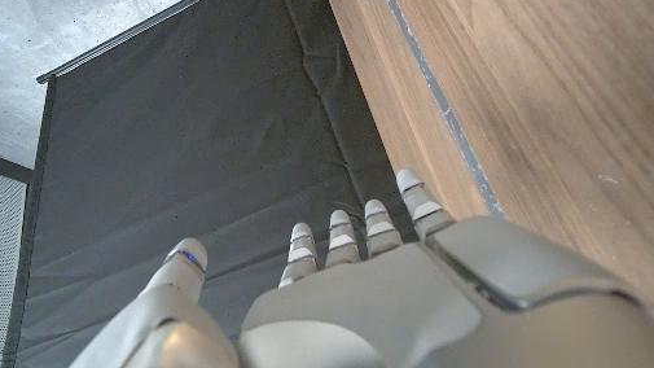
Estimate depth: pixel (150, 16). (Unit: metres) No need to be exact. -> 0.89 m
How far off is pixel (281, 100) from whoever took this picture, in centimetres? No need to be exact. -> 65 cm
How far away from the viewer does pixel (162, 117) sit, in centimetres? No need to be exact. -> 69 cm
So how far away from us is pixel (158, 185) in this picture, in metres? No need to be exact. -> 0.61 m
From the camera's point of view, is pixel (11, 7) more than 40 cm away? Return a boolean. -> True
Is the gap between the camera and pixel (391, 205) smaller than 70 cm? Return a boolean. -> True
